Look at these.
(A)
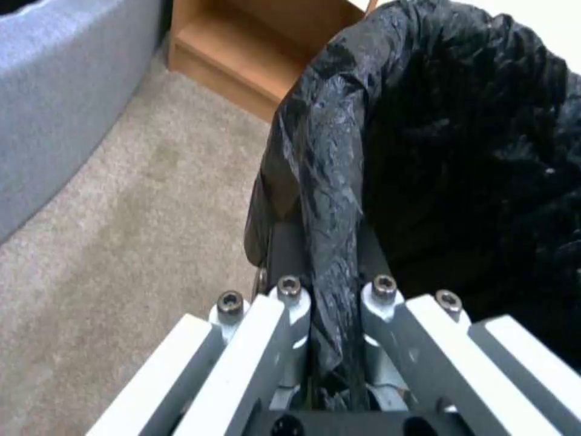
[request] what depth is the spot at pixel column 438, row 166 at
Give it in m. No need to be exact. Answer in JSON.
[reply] {"answer_m": 0.19}
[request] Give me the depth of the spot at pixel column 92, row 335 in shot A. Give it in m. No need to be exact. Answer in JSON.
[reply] {"answer_m": 0.37}
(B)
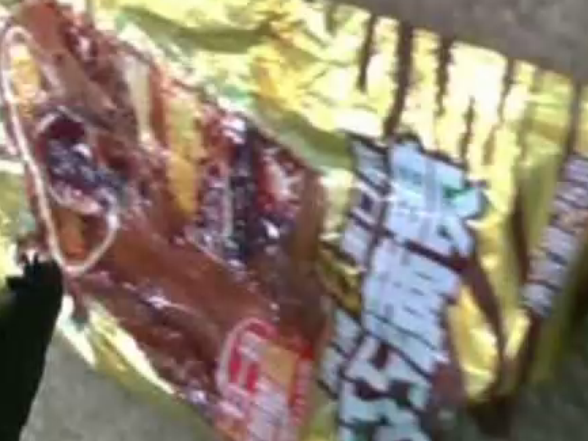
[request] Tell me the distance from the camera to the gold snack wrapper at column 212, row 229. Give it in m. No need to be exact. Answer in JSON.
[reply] {"answer_m": 0.14}
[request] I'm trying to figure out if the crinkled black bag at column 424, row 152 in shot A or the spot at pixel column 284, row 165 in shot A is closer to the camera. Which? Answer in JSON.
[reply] {"answer": "spot at pixel column 284, row 165 in shot A"}
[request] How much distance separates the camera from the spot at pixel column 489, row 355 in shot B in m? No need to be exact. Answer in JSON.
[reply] {"answer_m": 0.12}
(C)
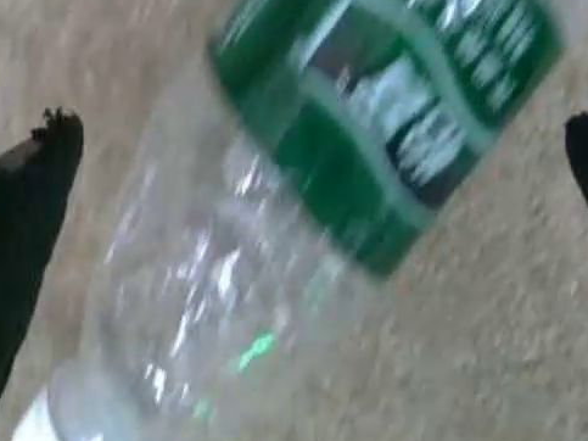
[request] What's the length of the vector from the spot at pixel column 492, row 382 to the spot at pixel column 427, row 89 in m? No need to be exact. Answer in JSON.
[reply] {"answer_m": 0.10}
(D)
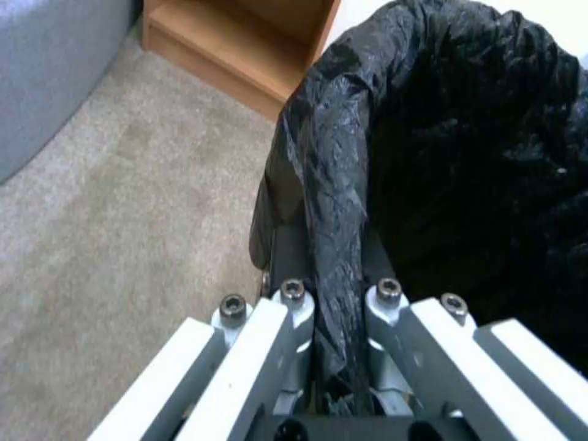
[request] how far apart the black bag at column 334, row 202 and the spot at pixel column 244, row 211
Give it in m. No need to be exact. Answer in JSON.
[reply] {"answer_m": 0.51}
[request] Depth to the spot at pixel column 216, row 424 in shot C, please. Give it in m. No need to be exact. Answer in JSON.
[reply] {"answer_m": 0.19}
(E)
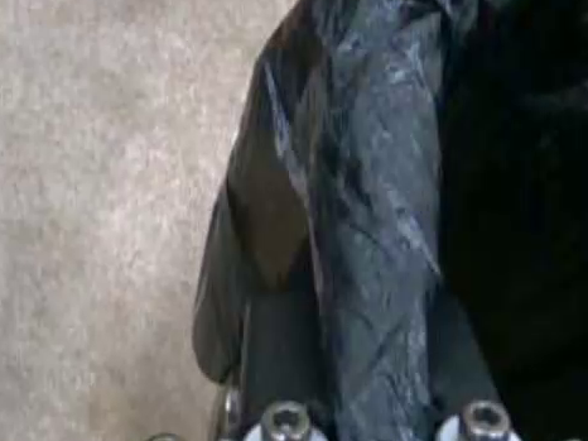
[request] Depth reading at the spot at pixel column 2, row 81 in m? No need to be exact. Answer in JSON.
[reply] {"answer_m": 0.47}
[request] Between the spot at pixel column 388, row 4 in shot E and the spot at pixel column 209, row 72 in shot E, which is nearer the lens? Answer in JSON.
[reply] {"answer": "spot at pixel column 388, row 4 in shot E"}
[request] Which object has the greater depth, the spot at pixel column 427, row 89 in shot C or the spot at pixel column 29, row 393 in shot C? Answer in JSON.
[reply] {"answer": "spot at pixel column 29, row 393 in shot C"}
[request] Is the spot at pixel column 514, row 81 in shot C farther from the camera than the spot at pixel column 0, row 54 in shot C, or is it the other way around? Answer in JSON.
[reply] {"answer": "spot at pixel column 0, row 54 in shot C"}
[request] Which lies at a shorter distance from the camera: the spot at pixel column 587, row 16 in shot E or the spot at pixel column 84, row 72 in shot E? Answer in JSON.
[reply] {"answer": "spot at pixel column 587, row 16 in shot E"}
